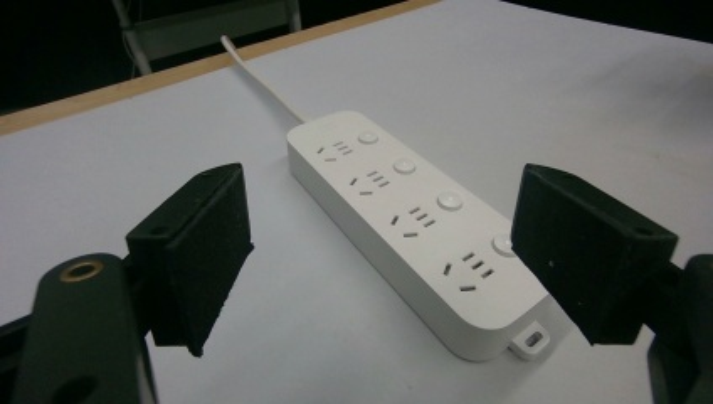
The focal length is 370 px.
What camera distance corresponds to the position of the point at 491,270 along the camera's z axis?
0.599 feet

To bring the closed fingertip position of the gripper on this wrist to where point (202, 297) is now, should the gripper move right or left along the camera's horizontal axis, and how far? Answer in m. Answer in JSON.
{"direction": "left", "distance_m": 0.039}

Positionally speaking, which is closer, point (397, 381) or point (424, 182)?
point (397, 381)

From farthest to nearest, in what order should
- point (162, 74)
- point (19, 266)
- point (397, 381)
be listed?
1. point (162, 74)
2. point (19, 266)
3. point (397, 381)

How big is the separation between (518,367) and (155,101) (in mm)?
410

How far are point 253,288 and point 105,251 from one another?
0.348ft

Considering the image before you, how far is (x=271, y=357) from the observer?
7.13 inches

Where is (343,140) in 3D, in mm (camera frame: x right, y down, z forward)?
(-10, -46, 270)

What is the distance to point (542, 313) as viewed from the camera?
18.2 cm

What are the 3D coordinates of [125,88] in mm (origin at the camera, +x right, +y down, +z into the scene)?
(-266, -131, 416)

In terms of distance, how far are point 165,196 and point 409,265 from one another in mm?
195

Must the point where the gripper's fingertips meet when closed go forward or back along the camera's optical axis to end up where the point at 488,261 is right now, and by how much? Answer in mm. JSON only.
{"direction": "forward", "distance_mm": 79}

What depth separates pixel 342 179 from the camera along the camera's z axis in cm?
23.7

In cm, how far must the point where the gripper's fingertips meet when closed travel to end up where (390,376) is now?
11.0

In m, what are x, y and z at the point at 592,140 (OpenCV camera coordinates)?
(0.210, -0.055, 0.322)

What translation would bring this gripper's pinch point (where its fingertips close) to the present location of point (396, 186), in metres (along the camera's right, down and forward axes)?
(0.020, -0.006, 0.124)

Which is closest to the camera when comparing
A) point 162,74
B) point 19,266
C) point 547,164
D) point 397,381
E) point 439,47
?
point 397,381

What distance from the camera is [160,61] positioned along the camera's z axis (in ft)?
5.250

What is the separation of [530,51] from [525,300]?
16.81 inches

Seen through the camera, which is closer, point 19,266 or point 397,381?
point 397,381

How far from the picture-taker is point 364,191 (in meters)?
0.228

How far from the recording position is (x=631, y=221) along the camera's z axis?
0.247 ft

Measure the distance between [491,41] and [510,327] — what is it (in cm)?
46.8

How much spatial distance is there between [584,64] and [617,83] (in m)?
0.057

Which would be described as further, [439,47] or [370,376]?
[439,47]

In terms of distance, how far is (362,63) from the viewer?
457 millimetres

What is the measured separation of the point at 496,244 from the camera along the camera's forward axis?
19.2cm
